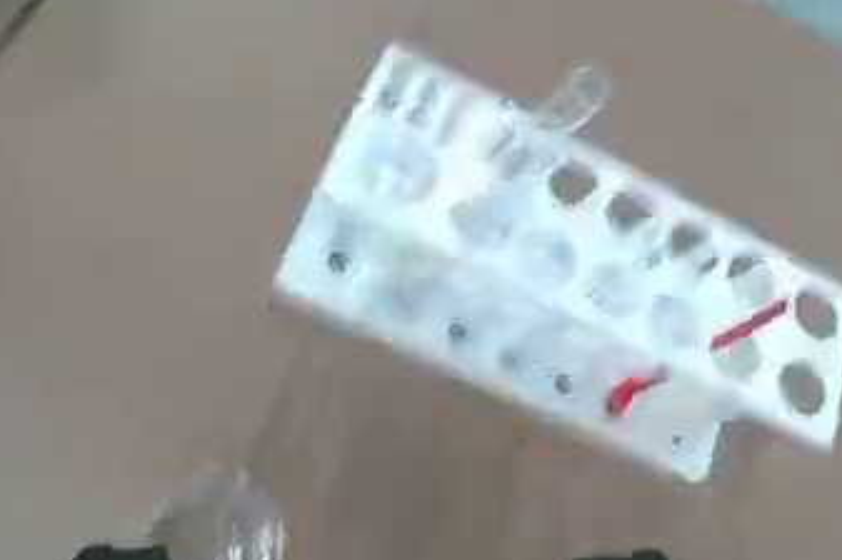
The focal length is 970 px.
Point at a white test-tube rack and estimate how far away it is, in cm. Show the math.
Location: (590, 318)
Opposite edges: (328, 165), (837, 420)
Apparent span = sqrt((837 - 328)^2 + (420 - 165)^2) = 569 px
Real span ≈ 22.3 cm
Depth = focal length * real span / apparent span = 970 * 22.3 / 569 = 38.0 cm
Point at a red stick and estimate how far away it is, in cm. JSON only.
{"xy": [763, 318], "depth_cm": 33.6}
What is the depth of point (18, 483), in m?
0.361
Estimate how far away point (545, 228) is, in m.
0.365
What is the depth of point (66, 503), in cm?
36.3
